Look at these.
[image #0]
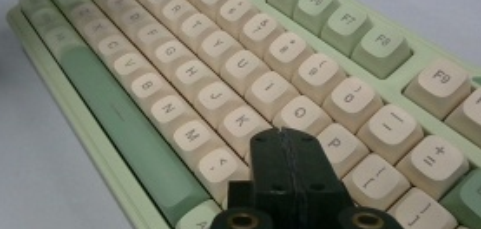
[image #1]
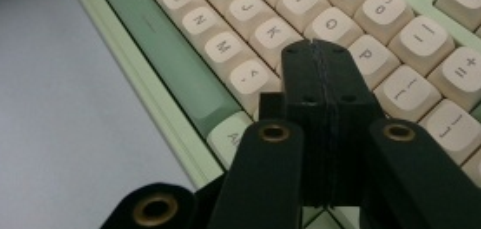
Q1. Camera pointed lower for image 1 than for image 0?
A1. yes

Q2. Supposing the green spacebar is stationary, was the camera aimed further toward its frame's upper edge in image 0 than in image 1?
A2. yes

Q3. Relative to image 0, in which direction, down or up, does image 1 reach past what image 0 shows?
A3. down

